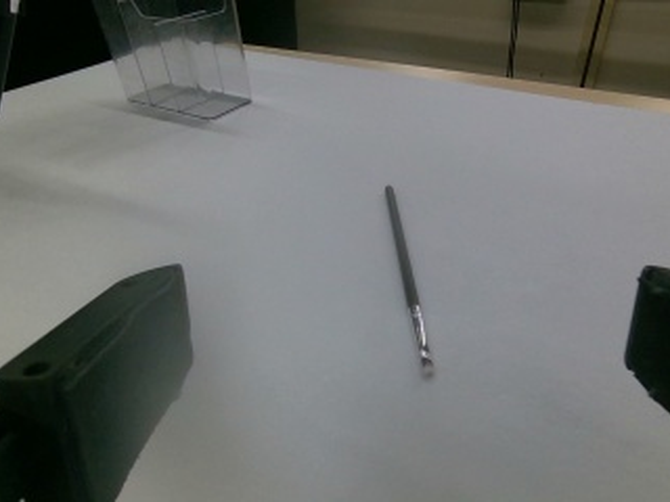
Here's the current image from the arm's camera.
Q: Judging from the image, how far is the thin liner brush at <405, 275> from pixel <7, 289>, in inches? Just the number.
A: 8.3
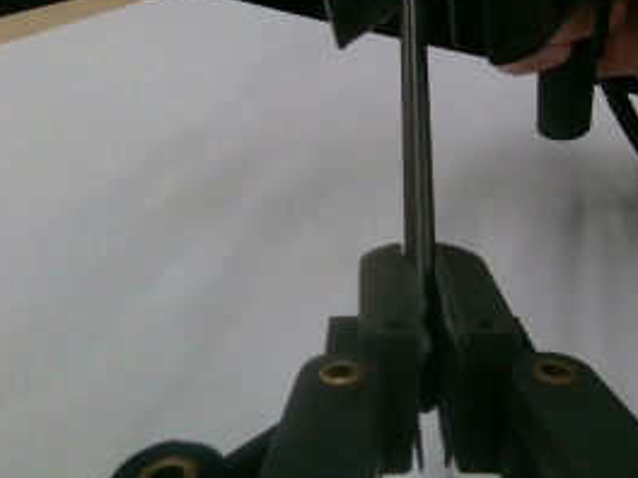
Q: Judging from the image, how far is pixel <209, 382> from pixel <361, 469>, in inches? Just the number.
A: 5.9
